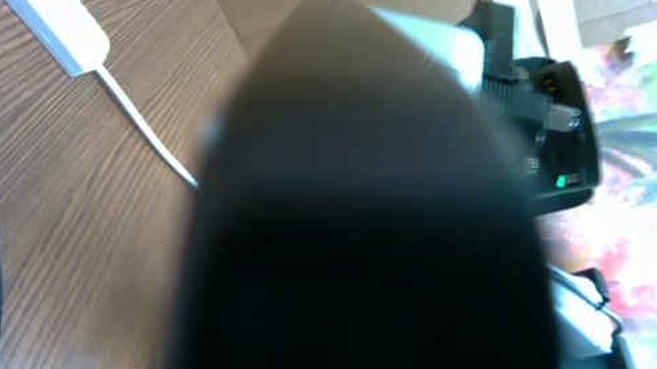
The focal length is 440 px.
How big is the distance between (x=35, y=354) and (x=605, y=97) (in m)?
0.99

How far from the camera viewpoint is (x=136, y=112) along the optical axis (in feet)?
1.74

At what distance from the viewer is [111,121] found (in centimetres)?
49.7

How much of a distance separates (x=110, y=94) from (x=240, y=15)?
1.296 ft

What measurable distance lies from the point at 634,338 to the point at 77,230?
1.70 metres

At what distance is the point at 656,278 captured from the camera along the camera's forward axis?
122.2cm

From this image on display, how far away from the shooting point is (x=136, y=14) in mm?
574

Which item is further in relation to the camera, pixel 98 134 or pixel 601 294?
pixel 98 134

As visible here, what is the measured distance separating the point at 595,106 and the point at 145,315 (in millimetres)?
897

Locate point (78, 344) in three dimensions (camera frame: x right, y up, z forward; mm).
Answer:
(-234, -149, 403)

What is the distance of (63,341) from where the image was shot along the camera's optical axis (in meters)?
0.39

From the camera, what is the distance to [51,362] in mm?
375

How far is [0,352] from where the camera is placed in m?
0.34

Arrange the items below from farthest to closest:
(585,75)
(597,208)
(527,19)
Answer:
1. (597,208)
2. (585,75)
3. (527,19)

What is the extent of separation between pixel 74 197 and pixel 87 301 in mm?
102

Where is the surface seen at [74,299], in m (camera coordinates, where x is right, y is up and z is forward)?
(-0.240, -0.109, 0.408)

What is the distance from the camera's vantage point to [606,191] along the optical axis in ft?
3.38

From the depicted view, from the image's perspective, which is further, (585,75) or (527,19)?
(585,75)

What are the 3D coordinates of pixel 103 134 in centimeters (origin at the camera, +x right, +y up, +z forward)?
(-25.0, 5.5, 48.3)

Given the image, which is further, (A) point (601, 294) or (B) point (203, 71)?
(B) point (203, 71)

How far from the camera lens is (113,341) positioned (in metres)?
0.44

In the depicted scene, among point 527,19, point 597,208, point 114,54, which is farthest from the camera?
point 597,208

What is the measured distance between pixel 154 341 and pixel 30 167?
22.8cm
